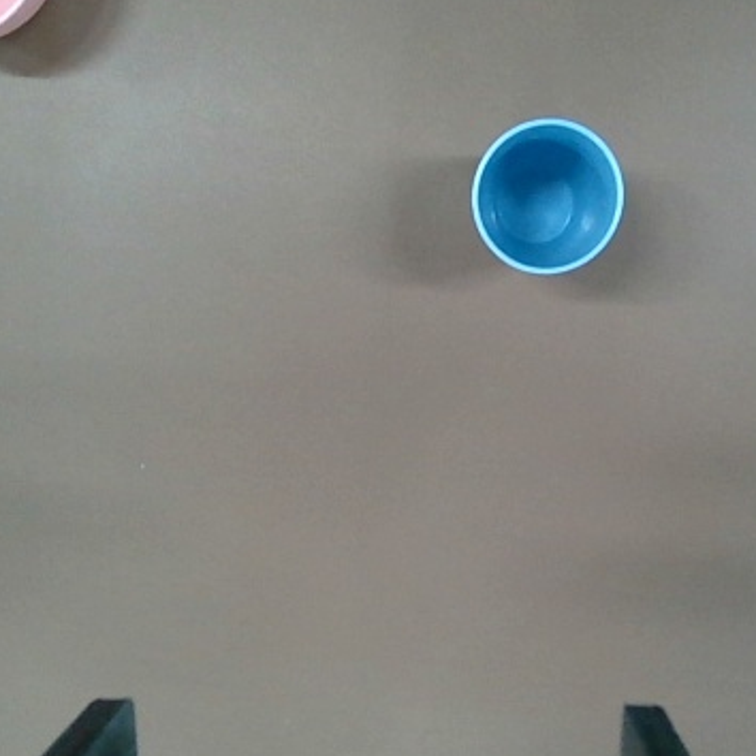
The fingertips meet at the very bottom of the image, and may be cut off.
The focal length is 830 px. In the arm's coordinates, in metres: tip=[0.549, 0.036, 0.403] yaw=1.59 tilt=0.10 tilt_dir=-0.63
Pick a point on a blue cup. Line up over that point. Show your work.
Blue cup: pixel (547, 184)
Where the gripper would land: (454, 396)
Gap right in the image ≈ 0.062 m
Gap up in the image ≈ 0.139 m
Image right, in the arm's axes = (cos(yaw), sin(yaw)) = (cos(1.59), sin(1.59)) = (-0.019, 1.000)
Image up, in the arm's axes = (-sin(yaw), cos(yaw)) = (-1.000, -0.019)
Move = gap right * image right + gap up * image up = 0.062 * (-0.019, 1.000) + 0.139 * (-1.000, -0.019) = (-0.140, 0.059) m
Target = tip + move = (0.549, 0.036) + (-0.140, 0.059) = (0.409, 0.095) m
Distance to move = sqrt((-0.140)^2 + 0.059^2) = 0.152 m
Lined up before moving (within 0.02 m)? 0.152 >= 0.02, so no
